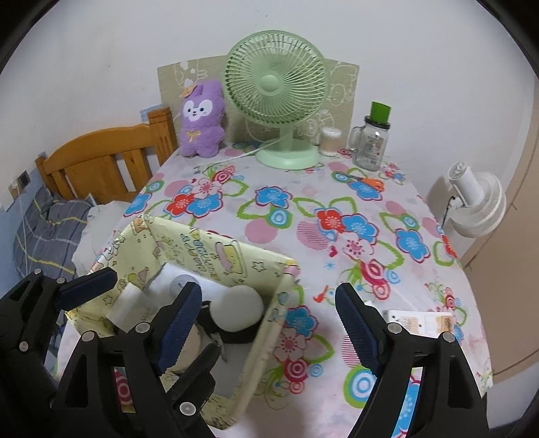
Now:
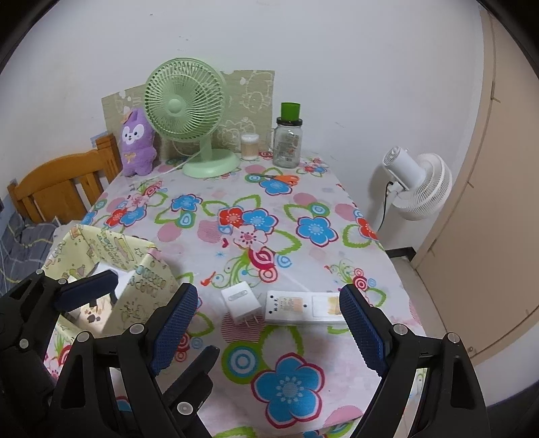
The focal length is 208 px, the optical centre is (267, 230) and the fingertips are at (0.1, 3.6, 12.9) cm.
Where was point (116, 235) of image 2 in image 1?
[218, 238]
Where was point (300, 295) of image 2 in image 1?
[415, 314]
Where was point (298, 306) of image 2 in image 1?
[415, 326]
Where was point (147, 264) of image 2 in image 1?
[288, 289]
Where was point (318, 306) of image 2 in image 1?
[429, 325]
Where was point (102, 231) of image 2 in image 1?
[192, 231]
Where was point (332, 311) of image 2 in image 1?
[439, 331]
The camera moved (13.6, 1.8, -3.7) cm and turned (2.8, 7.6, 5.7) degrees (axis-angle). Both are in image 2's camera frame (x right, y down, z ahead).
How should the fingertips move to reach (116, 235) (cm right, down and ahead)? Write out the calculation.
Same point in image 1: (218, 238)
Lens distortion: too large to triangulate
Depth ≈ 22.7 cm
Right of the camera ≈ -20.4 cm
Down from the camera ≈ 0.6 cm
From the fingertips = (right, down, depth) - fingertips = (-20.4, 0.6, 22.7) - (0.1, 3.6, 12.9) = (-20.5, -3.0, 9.8) cm
Between the fingers? no
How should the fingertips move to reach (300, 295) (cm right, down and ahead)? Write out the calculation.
Same point in image 1: (415, 314)
Lens distortion: too large to triangulate
Depth ≈ 26.5 cm
Right of the camera ≈ 4.3 cm
Down from the camera ≈ 8.5 cm
From the fingertips = (right, down, depth) - fingertips = (4.3, 8.5, 26.5) - (0.1, 3.6, 12.9) = (4.2, 4.9, 13.6) cm
Between the fingers? no
